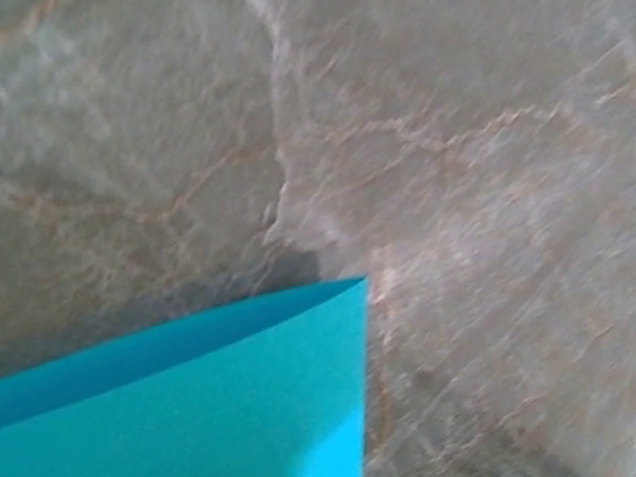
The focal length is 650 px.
Prompt: Find the difference in distance from the camera, the spot at pixel [625, 403] versus the spot at pixel [209, 101]. I need it in inches. Roughly is fine. Reply in plain English.
Response: The spot at pixel [625, 403] sits 4 inches further back.

Prompt: What's the z-distance of the spot at pixel [558, 356] from the camera, in inches? Roughly is fine. Reply in plain English.
Response: Around 6 inches.

Prompt: Depth check: is the spot at pixel [390, 423] in front of the spot at pixel [17, 254] from the camera's point of view? Answer yes or no.
Response: no

Prompt: Distance from camera to the spot at pixel [325, 385]: does it exceed 5 inches? Answer yes or no.
Response: no

Prompt: Say the depth of the spot at pixel [93, 416]. I need it in inches. Roughly is fine. Reply in plain English.
Response: Roughly 3 inches.

